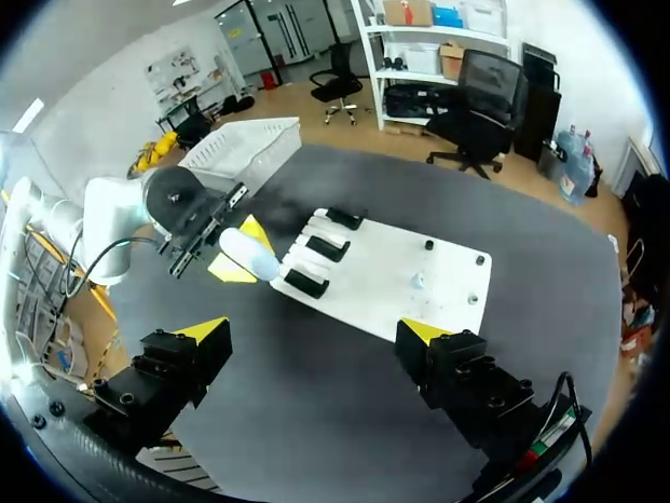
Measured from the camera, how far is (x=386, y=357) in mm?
247

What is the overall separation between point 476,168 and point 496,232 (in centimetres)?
130.1

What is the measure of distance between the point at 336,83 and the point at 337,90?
10.1 centimetres

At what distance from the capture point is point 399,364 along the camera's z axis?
0.240 metres

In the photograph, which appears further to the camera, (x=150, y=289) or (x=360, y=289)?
(x=150, y=289)

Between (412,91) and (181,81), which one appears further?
(181,81)

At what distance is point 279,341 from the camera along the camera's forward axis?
285 mm

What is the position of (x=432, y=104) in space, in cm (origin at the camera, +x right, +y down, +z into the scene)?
(64.8, -94.2, 115.8)

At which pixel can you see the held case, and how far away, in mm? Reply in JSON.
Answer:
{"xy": [247, 254], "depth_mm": 167}

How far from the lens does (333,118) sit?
2.161 meters

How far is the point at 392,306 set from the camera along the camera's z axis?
10.90 inches

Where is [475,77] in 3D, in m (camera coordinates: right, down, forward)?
(0.937, -1.103, 0.934)

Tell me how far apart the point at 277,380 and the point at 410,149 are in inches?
71.18

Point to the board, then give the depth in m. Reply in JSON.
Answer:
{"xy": [419, 261], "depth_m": 0.301}

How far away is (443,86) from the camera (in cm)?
131.4

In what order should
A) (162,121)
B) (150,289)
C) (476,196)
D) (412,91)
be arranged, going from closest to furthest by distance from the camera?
(476,196) < (150,289) < (412,91) < (162,121)

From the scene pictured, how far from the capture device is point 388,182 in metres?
0.408

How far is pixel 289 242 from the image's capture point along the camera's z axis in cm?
37.7

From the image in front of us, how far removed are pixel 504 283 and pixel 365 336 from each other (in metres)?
0.211
